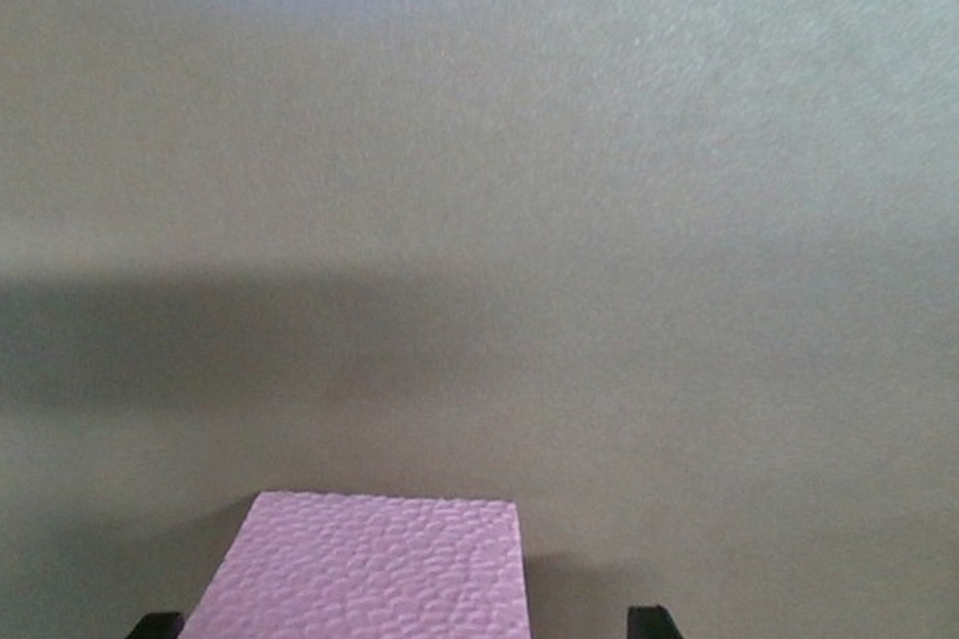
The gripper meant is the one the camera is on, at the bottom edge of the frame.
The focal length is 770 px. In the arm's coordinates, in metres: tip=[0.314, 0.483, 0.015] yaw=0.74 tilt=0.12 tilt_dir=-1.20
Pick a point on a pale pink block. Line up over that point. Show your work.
Pale pink block: pixel (367, 610)
Where the gripper would land: (409, 624)
Offset right in the picture ≈ -0.005 m
Offset up in the picture ≈ 0.017 m
Picture right, in the arm's axes = (cos(yaw), sin(yaw)) = (cos(0.74), sin(0.74)) = (0.738, 0.674)
Picture up, in the arm's axes = (-sin(yaw), cos(yaw)) = (-0.674, 0.738)
Move = offset right × picture right + offset up × picture up = -0.005 × (0.738, 0.674) + 0.017 × (-0.674, 0.738) = (-0.015, 0.009) m
New position = tip + move = (0.314, 0.483) + (-0.015, 0.009) = (0.299, 0.492) m
Distance to move = √((-0.015)² + 0.009²) = 0.017 m
Lined up already (within 0.02 m)? 0.017 < 0.02, so yes
